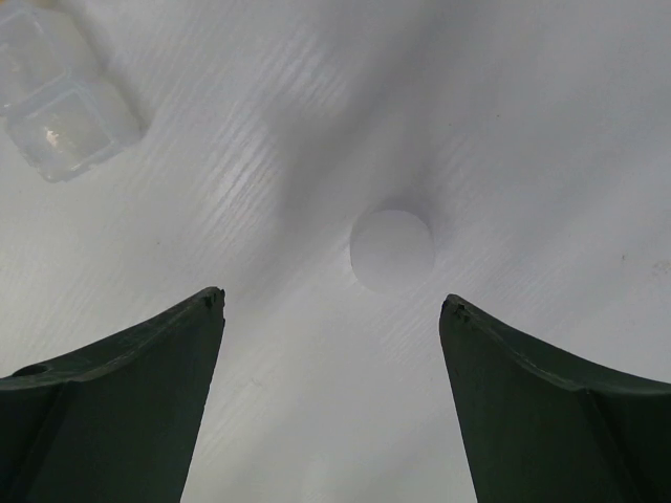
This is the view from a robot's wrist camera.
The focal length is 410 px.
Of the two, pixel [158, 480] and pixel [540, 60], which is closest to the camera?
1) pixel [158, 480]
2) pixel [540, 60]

1)

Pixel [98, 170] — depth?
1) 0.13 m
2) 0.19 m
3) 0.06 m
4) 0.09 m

2)

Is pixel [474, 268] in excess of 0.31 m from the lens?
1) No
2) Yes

1)

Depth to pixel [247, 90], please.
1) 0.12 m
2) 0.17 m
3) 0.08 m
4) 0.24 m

2)

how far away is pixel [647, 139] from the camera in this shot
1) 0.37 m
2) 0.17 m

2)

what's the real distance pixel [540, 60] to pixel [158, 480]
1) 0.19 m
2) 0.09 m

1)

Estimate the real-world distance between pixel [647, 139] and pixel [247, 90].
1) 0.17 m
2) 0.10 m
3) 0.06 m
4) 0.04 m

1)

